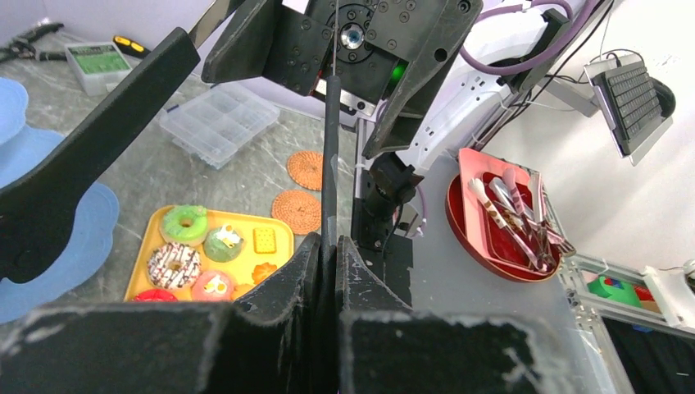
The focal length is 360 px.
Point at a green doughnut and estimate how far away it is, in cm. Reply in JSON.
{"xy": [184, 222], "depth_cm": 53.4}
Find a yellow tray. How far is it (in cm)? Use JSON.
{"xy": [239, 267], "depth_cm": 54.6}
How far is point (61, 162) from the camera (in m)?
0.127
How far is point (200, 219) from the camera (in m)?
0.539
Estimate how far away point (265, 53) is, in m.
0.229
